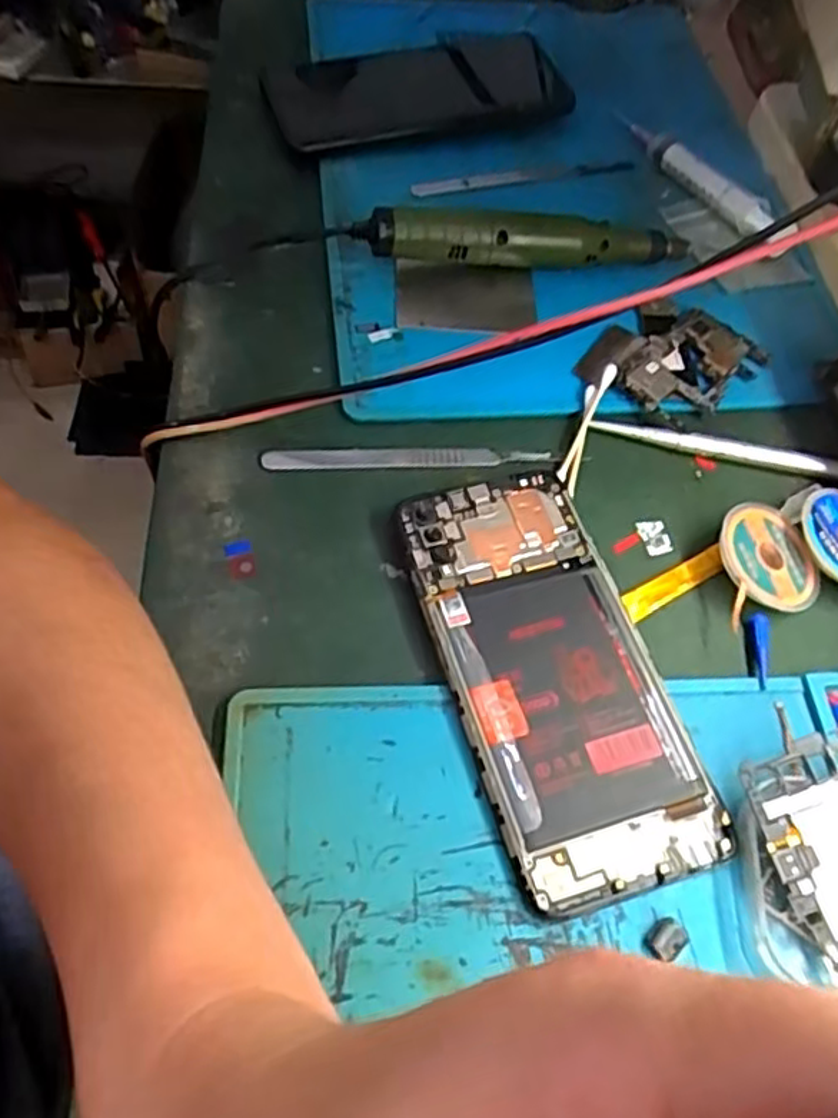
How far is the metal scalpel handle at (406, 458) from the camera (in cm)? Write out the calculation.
Opposite edges: (259, 462), (555, 456)
Physical span parallel to the image plane ~ 12.4 cm
Apparent span = sqrt((555 - 259)**2 + (462 - 456)**2) = 296 px
Focal length ~ 820 px
Depth = focal length * physical span / apparent span = 820 * 12.4 / 296 = 34.4 cm
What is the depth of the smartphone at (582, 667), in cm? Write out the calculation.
Opposite edges: (491, 481), (638, 894)
Physical span parallel to the image plane ~ 15.5 cm
Apparent span = sqrt((638 - 491)**2 + (894 - 481)**2) = 438 px
Depth = focal length * physical span / apparent span = 820 * 15.5 / 438 = 29.0 cm
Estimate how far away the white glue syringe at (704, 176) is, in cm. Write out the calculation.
Opposite edges: (621, 115), (762, 229)
Physical span parallel to the image plane ~ 9.8 cm
Apparent span = sqrt((762 - 621)**2 + (229 - 115)**2) = 181 px
Depth = focal length * physical span / apparent span = 820 * 9.8 / 181 = 44.4 cm
